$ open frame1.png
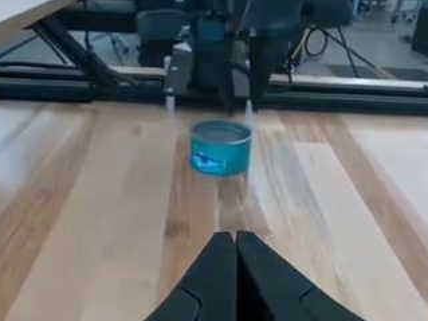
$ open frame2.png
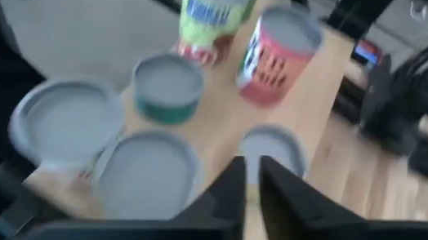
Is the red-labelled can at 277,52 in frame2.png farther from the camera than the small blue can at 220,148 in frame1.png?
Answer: nope
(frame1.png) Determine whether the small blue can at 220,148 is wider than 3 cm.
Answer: yep
